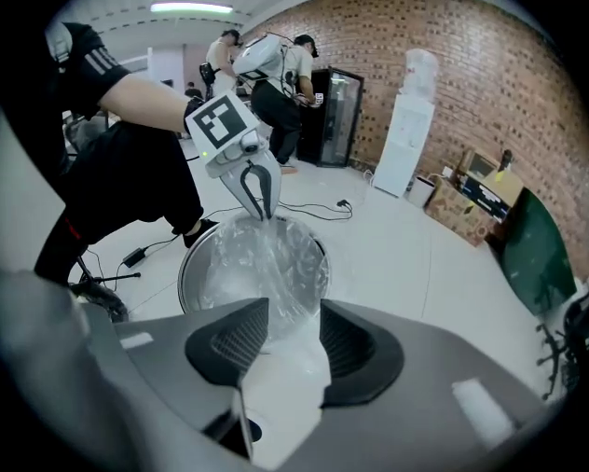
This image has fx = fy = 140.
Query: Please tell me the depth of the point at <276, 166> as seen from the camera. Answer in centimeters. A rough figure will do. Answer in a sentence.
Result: The depth of the point at <276, 166> is 22 centimeters.
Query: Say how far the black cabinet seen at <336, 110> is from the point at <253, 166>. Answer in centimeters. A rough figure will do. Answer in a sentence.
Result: The black cabinet seen at <336, 110> and the point at <253, 166> are 158 centimeters apart.
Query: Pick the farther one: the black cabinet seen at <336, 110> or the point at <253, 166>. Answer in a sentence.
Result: Of the pair the black cabinet seen at <336, 110> and the point at <253, 166>, the one farther out is the black cabinet seen at <336, 110>.
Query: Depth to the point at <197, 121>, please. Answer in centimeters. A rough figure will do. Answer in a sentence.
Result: As far as I can tell, the point at <197, 121> is 12 centimeters from the camera.
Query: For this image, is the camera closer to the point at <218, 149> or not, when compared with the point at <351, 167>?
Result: Yes
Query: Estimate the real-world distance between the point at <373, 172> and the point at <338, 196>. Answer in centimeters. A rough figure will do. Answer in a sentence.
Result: The segment joining the point at <373, 172> and the point at <338, 196> has a length of 91 centimeters.
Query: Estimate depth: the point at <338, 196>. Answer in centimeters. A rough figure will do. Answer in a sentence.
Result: From the lens, the point at <338, 196> is about 101 centimeters away.
